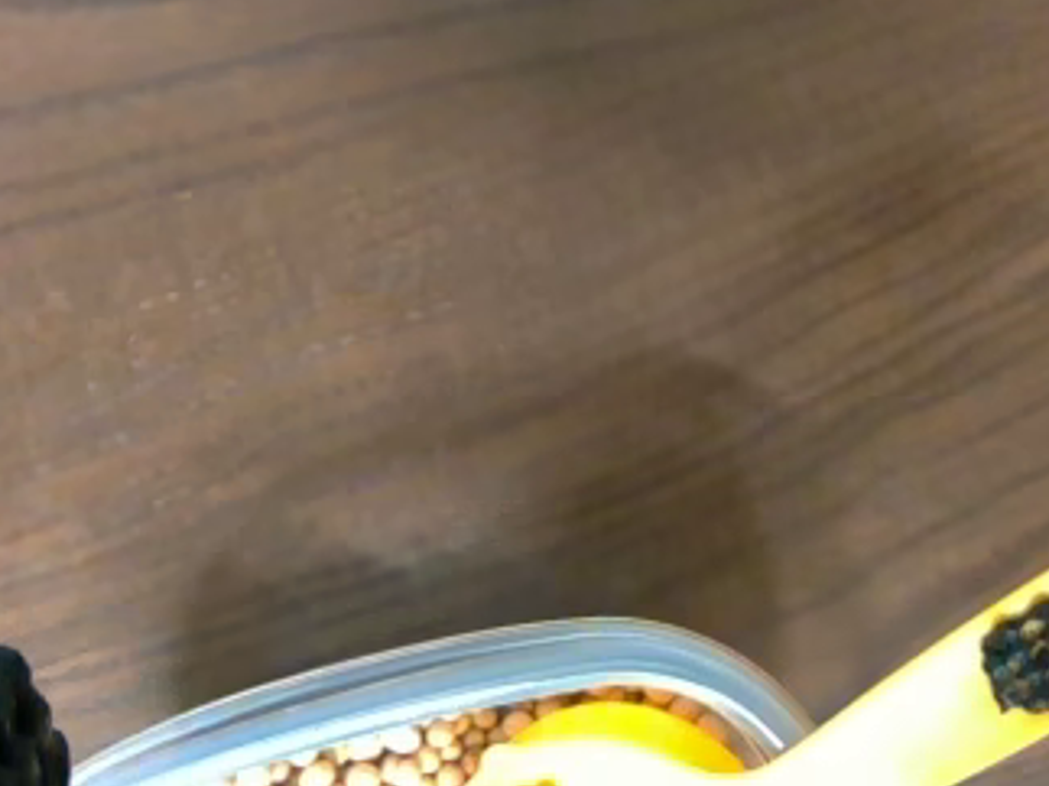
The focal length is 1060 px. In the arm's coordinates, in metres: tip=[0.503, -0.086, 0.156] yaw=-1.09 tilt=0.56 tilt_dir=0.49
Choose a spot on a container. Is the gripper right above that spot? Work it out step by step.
Container: pixel (495, 667)
Going straight down, the gripper lands at: (551, 620)
Offset right in the image ~ -0.010 m
Offset up in the image ~ -0.007 m
Image right, in the arm's axes = (cos(yaw), sin(yaw)) = (cos(-1.09), sin(-1.09)) = (0.462, -0.887)
Image up, in the arm's axes = (-sin(yaw), cos(yaw)) = (0.887, 0.462)
Move = offset right * image right + offset up * image up = -0.010 * (0.462, -0.887) + (-0.007) * (0.887, 0.462) = (-0.011, 0.006) m
New position = tip + move = (0.503, -0.086) + (-0.011, 0.006) = (0.492, -0.080) m
Length of the move = sqrt((-0.011)**2 + 0.006**2) = 0.013 m
Lined up (within 0.02 m)? 0.013 < 0.02, so yes
